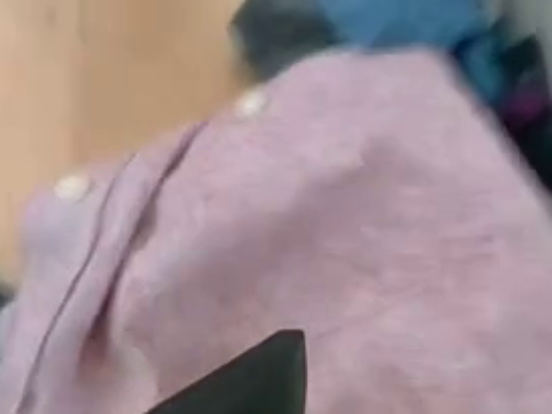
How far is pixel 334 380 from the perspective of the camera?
0.239m

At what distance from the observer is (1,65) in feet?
1.198

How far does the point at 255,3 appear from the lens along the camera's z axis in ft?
1.182

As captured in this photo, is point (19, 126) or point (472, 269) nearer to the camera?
point (472, 269)

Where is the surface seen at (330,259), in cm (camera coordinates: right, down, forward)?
(2.1, 1.9, 24.1)

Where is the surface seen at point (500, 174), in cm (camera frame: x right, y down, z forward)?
(9.0, -1.3, 25.4)

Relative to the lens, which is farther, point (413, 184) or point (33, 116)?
point (33, 116)

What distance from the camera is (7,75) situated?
36.3 cm

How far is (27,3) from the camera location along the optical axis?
1.261 feet

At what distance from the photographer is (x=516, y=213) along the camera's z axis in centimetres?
24.7

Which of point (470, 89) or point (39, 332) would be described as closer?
point (39, 332)

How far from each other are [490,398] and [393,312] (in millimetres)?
50

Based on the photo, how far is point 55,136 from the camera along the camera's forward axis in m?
0.351

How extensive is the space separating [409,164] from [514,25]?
176 mm

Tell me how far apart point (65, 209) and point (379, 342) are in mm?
120

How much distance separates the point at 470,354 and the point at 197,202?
0.373ft

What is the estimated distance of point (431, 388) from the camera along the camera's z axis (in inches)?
9.27

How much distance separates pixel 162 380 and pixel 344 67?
14.5 centimetres

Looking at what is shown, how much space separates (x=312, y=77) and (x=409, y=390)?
13.2 cm

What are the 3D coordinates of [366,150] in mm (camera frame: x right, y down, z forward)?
(35, -21, 249)

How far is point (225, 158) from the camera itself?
0.248 meters
